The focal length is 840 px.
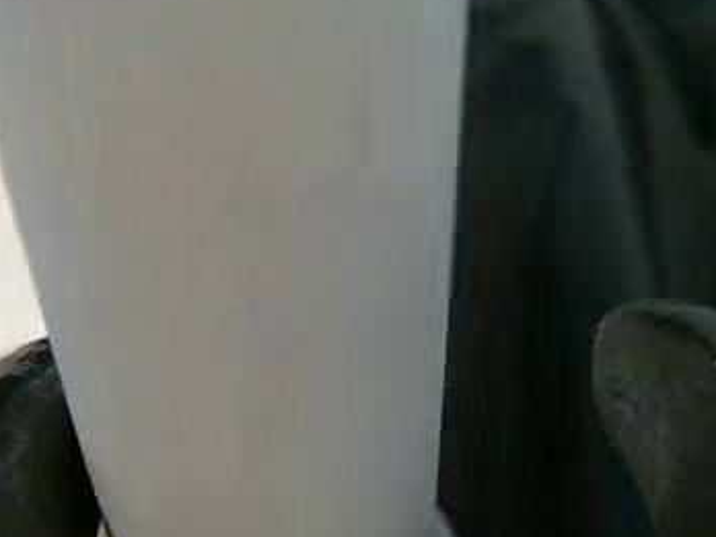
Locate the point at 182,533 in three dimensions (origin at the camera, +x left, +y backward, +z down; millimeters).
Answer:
(15, -68, 22)

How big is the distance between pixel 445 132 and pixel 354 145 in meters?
0.010

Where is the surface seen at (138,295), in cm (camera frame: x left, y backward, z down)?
(1.5, -5.7, 0.2)

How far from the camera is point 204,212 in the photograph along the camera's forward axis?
0.174 ft

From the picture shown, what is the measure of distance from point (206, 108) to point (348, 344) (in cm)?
2.1

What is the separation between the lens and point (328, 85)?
0.051 meters

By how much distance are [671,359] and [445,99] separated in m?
0.043

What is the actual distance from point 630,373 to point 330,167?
56mm

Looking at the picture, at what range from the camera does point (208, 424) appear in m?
0.061

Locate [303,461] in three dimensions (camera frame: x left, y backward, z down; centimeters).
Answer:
(0.4, -6.4, 1.5)

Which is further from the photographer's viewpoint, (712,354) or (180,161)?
(712,354)

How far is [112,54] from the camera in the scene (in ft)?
0.162

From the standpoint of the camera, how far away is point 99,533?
86mm

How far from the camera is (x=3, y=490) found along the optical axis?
0.068 meters

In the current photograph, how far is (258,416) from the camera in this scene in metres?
0.061

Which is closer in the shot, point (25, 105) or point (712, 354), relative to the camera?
point (25, 105)

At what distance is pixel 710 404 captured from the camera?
0.080 m

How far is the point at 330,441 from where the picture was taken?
0.064 metres

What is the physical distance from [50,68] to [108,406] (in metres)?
0.027
